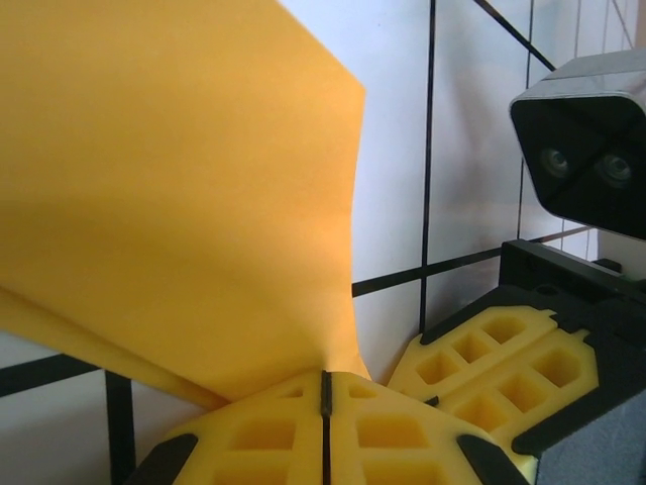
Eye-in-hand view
Prompt: Find the paper. Give the pixel, then the depth in centimeters.
Response: <182, 192>, 6.3 centimeters

